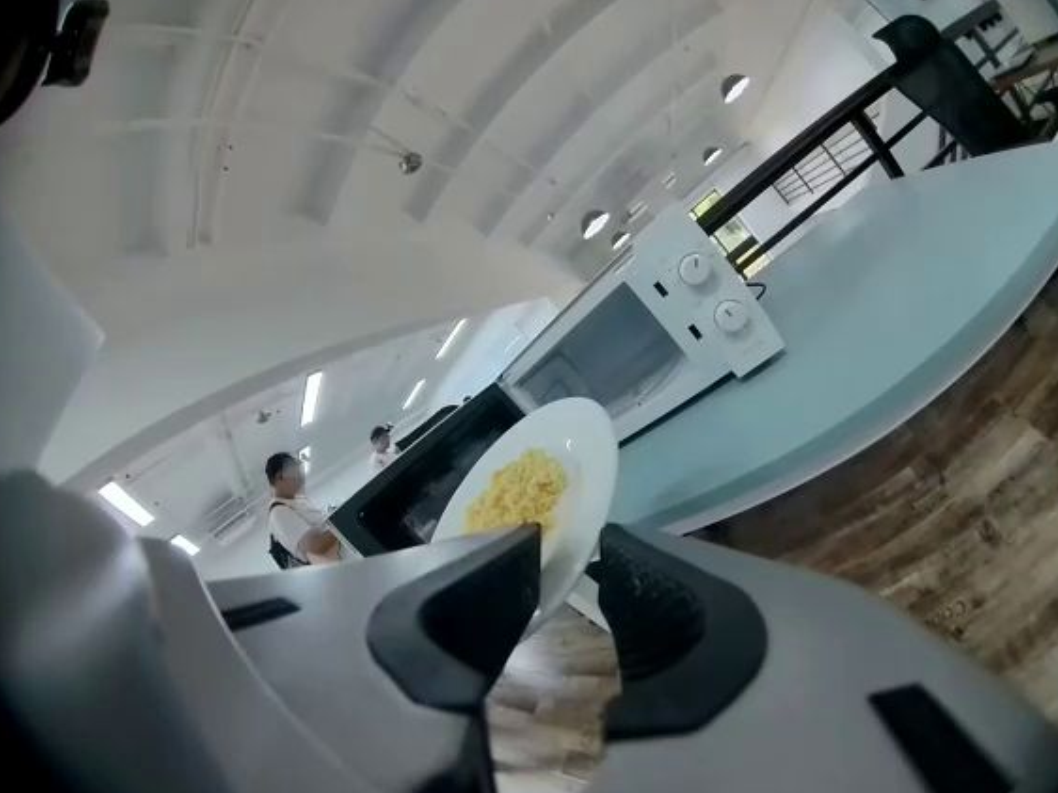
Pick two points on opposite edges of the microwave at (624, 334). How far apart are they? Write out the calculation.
Actual size ~ 24.4 cm
Opposite edges: (584, 288), (684, 403)
Size in pixels = sqrt((684 - 584)**2 + (403 - 288)**2) = 152 px
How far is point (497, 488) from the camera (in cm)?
15.9
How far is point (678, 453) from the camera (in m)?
0.369
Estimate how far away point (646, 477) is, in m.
0.379
